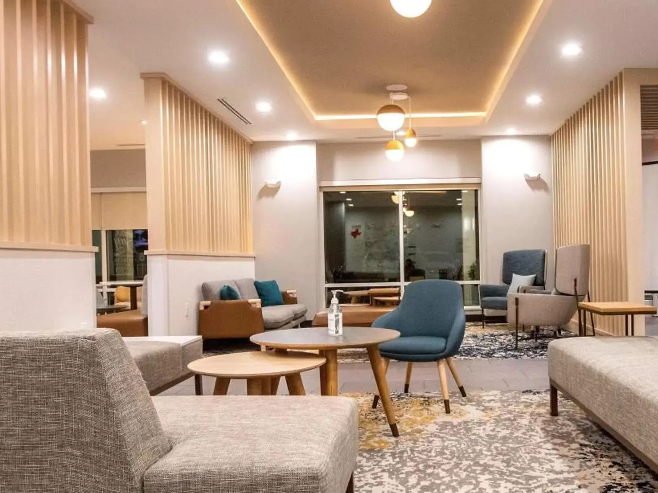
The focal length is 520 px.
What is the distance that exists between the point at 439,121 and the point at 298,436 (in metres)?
6.87

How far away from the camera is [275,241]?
27.6 ft

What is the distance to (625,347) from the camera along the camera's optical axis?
2.58 metres

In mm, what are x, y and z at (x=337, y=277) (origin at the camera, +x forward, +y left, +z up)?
(8822, -210, -527)

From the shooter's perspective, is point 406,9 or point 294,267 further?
point 294,267

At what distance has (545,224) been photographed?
7.78 meters

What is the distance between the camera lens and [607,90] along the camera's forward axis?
5.63 meters

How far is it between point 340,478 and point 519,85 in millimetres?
5313

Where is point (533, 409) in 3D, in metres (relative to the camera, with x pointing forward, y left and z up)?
(3.10, -1.31, -1.04)

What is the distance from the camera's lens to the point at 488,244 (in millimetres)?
7873

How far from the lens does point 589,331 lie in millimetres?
5969

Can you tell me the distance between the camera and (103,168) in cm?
975

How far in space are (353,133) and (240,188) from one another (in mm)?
1886

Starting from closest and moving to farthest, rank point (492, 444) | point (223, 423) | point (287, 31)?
point (223, 423) → point (492, 444) → point (287, 31)

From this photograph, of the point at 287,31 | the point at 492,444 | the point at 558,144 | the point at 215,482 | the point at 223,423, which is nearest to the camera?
the point at 215,482

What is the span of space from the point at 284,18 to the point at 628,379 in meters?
4.11

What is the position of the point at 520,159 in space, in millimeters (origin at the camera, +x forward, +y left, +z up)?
(7944, -3063, 1381)

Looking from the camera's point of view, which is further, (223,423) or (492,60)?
(492,60)

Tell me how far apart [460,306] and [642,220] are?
3266 mm

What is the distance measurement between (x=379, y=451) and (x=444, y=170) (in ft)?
20.9

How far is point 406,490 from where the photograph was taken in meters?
2.09

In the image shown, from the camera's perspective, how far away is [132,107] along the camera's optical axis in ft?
23.6

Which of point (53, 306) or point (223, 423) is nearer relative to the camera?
point (223, 423)
